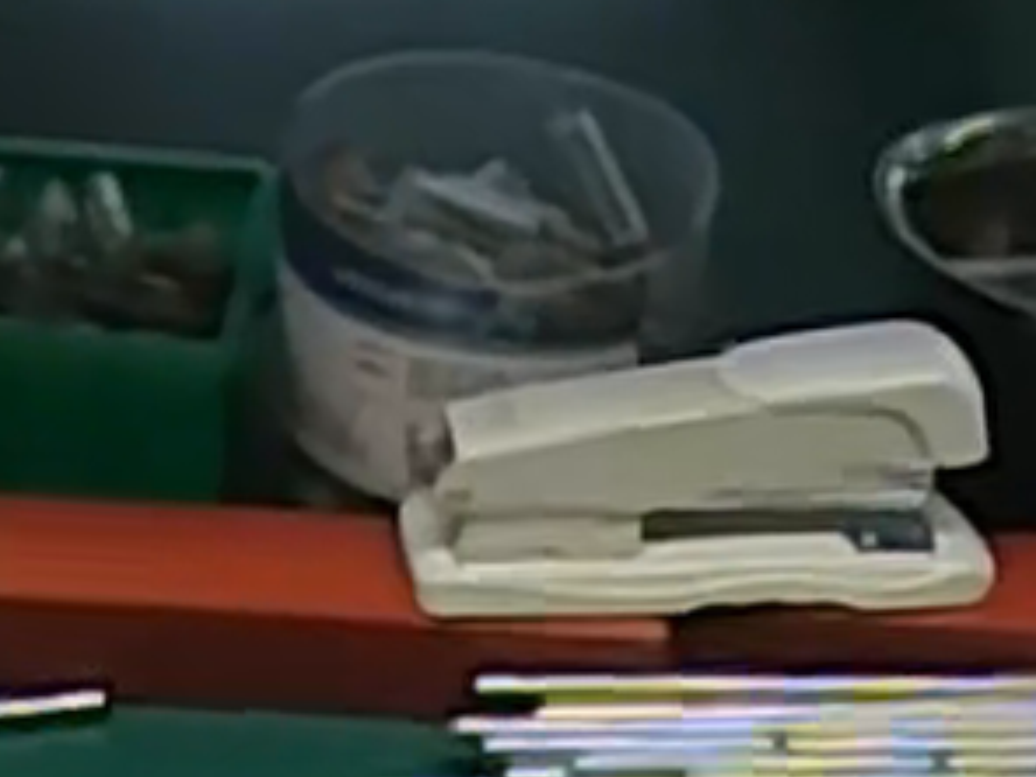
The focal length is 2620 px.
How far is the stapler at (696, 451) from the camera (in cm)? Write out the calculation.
Edges: (430, 474), (987, 459)
Real span ≈ 11.8 cm
Apparent span = √((987 - 430)² + (474 - 459)²) = 557 px
Depth = focal length · real span / apparent span = 2620 · 11.8 / 557 = 55.5 cm
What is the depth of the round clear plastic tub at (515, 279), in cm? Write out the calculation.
Edges: (400, 51), (400, 501)
Real span ≈ 10.5 cm
Apparent span = 501 - 51 = 450 px
Depth = focal length · real span / apparent span = 2620 · 10.5 / 450 = 61.1 cm
